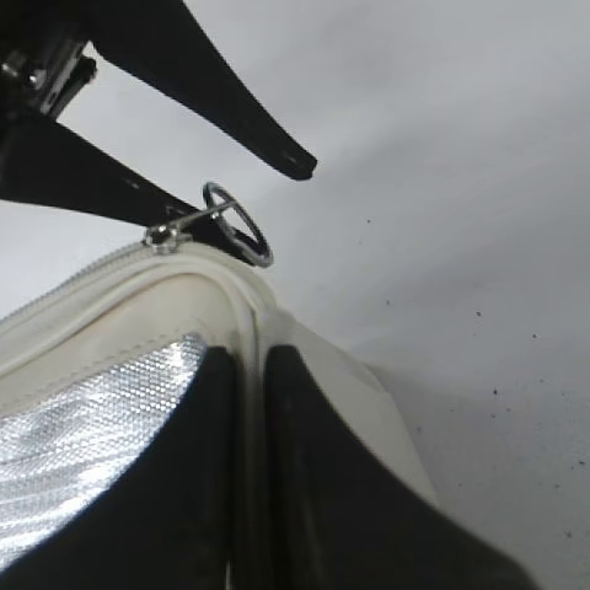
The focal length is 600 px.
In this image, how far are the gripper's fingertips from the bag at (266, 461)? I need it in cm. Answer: Roughly 2.7 centimeters.
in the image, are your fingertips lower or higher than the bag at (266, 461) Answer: Higher.
